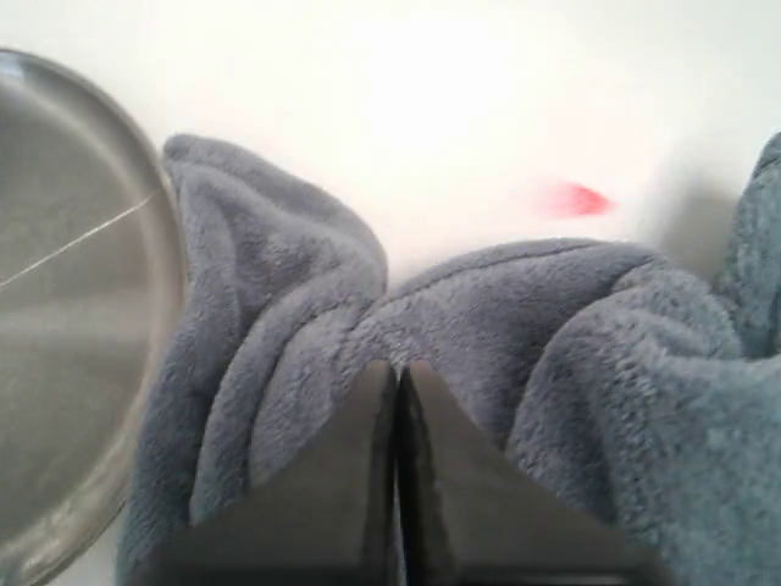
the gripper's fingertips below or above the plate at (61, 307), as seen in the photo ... below
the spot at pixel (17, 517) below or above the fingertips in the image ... below
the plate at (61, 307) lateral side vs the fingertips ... left
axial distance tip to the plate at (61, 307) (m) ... 0.157
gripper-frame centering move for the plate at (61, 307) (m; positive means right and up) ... -0.151, -0.042
